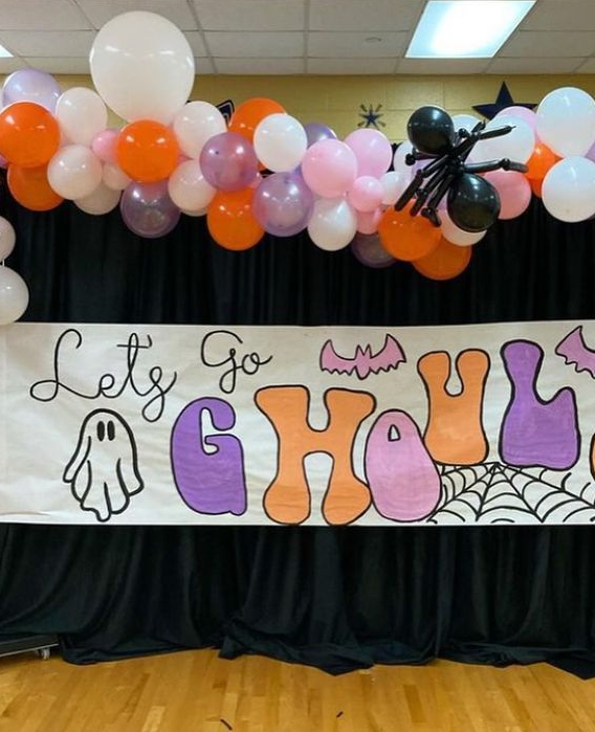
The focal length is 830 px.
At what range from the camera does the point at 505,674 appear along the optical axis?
10.0 feet

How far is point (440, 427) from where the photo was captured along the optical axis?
3142mm

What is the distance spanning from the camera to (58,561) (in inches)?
127

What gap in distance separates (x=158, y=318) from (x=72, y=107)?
0.83 meters

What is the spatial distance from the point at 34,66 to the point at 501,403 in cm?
406

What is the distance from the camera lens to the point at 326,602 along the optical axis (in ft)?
10.4

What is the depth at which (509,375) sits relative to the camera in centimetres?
314

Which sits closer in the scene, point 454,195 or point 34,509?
point 454,195

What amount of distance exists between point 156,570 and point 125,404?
0.68m

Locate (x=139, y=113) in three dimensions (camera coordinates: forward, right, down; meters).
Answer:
(2.69, -0.51, -0.81)

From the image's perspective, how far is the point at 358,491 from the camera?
312cm

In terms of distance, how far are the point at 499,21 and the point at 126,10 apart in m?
2.12

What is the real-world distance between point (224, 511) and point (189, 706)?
70cm

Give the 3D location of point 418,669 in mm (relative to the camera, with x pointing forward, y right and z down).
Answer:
(3094, 458, 1149)

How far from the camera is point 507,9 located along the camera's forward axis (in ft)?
15.3

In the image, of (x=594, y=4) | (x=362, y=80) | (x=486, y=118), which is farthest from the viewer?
(x=362, y=80)

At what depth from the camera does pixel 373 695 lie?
2.88 metres

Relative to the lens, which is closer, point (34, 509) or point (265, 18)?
point (34, 509)

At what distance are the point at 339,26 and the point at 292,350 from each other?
2.56 m

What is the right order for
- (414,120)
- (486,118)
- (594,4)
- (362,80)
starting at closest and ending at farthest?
(414,120) → (486,118) → (594,4) → (362,80)

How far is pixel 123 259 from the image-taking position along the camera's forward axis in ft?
10.4

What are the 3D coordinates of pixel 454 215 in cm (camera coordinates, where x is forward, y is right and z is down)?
(259, 49, -47)
